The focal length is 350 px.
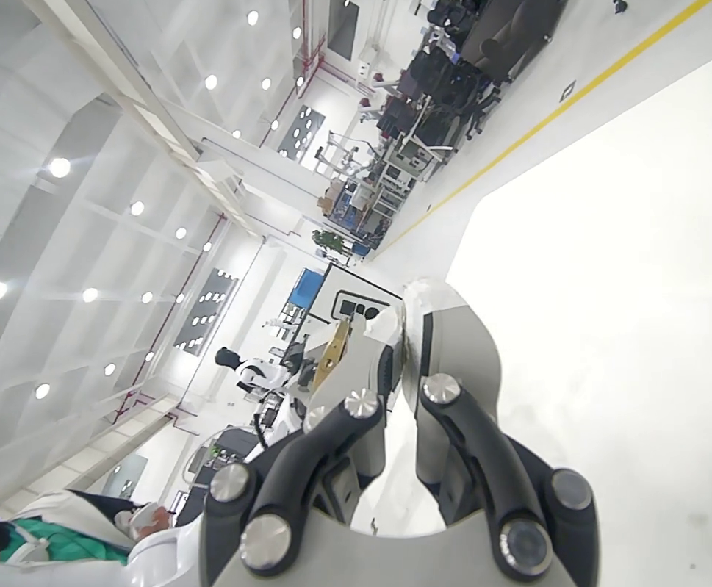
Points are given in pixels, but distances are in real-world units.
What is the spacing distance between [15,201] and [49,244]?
641mm

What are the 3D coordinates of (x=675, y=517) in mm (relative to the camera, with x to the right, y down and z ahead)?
(170, 119, 161)

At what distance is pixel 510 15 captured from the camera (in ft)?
10.558

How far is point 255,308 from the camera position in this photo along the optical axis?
625.5cm

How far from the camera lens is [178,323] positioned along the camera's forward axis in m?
6.134

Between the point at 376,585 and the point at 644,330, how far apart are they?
26.8cm

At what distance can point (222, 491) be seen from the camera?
7.2cm

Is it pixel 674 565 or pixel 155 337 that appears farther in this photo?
pixel 155 337

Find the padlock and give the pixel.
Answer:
[335,353]

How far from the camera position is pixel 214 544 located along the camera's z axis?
0.066 m

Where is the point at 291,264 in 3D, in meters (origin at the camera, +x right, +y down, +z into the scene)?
(-1.047, -0.488, 6.329)

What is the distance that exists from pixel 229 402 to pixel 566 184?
6.437m

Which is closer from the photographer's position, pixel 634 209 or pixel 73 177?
pixel 634 209

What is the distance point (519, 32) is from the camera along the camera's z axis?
10.700 feet

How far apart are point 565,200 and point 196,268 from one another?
6.455 meters

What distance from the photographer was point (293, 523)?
0.063m

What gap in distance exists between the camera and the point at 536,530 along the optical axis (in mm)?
57

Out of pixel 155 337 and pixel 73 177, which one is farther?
pixel 155 337

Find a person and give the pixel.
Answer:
(20, 544)
